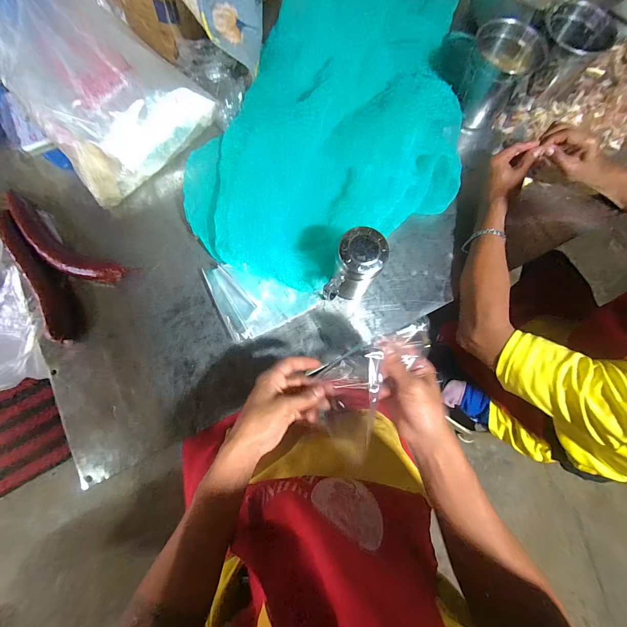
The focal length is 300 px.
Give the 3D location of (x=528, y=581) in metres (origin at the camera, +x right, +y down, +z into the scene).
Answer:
(0.223, 0.278, 0.310)

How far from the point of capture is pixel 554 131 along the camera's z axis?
1.715 ft

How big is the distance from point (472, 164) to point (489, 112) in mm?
107

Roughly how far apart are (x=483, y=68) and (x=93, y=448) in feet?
3.139

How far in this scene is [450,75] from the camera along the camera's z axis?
617mm

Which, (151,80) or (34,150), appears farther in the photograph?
(34,150)

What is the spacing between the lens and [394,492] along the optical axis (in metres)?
0.422

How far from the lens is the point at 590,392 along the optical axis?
16.89 inches

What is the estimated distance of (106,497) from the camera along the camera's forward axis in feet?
3.960

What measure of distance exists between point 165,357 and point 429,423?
1.442ft

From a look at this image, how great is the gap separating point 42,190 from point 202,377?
1.687 ft

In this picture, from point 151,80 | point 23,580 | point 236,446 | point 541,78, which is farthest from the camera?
point 23,580

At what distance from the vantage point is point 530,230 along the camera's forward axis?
629mm

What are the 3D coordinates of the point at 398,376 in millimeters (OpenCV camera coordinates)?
(106, 79, 375)

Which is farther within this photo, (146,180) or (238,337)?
(146,180)

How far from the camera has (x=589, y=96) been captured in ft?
2.150

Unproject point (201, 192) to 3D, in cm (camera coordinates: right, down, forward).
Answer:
(-20.6, -22.2, 54.9)

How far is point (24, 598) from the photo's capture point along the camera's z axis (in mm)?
1051

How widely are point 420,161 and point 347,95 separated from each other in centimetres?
21.0

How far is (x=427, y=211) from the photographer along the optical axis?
1.954 feet

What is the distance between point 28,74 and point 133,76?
17.2cm

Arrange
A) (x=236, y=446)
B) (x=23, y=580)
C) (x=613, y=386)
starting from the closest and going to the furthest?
(x=236, y=446), (x=613, y=386), (x=23, y=580)

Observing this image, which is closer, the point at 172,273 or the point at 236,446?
the point at 236,446
